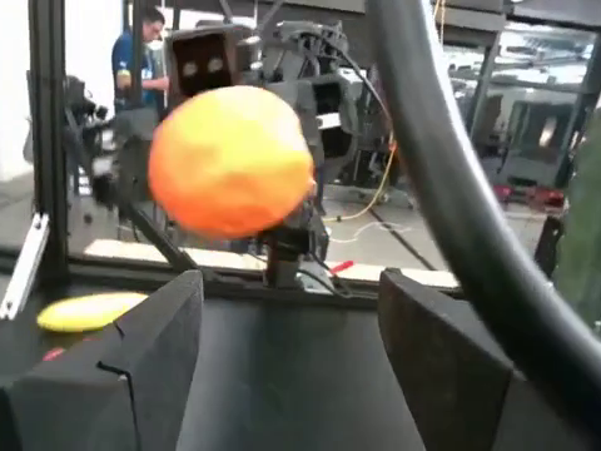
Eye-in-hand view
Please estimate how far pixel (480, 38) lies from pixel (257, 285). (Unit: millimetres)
approximately 5151 millimetres

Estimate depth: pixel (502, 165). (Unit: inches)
approximately 204.8 inches

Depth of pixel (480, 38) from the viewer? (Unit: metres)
approximately 4.804 metres

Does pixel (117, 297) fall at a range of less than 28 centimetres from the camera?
no

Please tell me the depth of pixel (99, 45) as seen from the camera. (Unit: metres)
approximately 3.257 metres

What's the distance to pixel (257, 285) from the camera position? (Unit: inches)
approximately 25.8 inches

